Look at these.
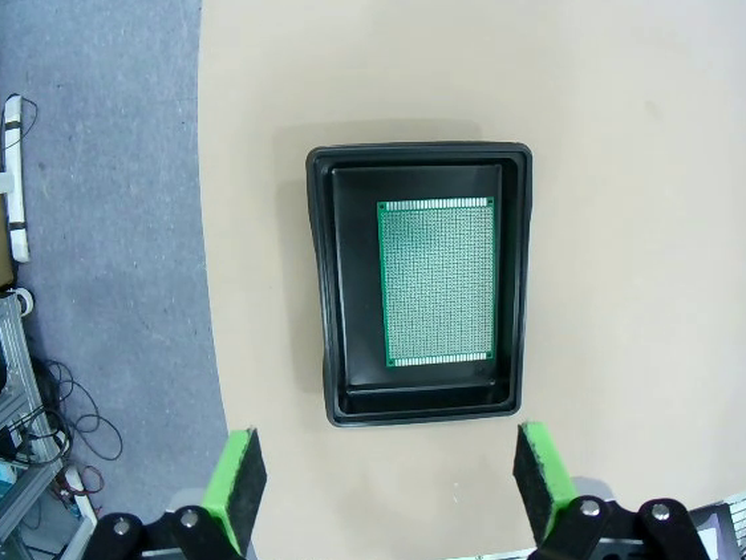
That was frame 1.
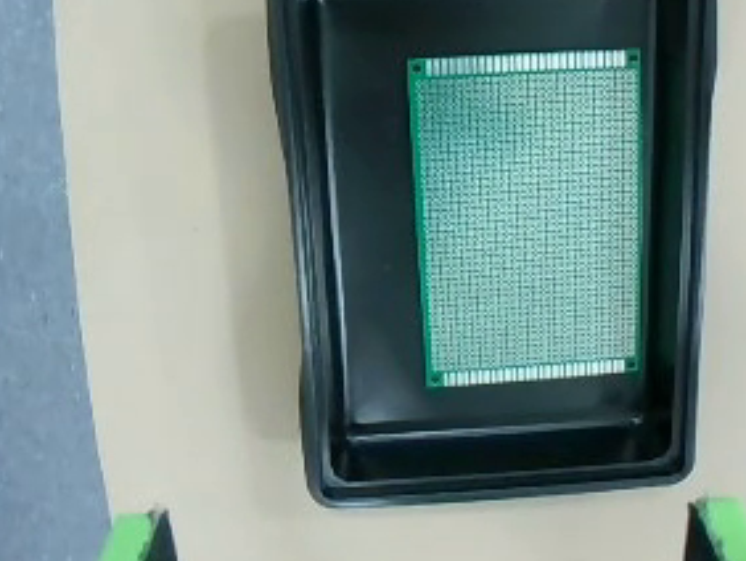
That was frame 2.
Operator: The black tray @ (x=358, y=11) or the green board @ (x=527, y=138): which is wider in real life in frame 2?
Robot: the black tray
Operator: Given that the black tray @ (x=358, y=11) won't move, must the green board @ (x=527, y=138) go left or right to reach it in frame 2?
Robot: left
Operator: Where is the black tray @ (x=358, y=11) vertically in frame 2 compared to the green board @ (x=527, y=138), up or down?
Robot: up
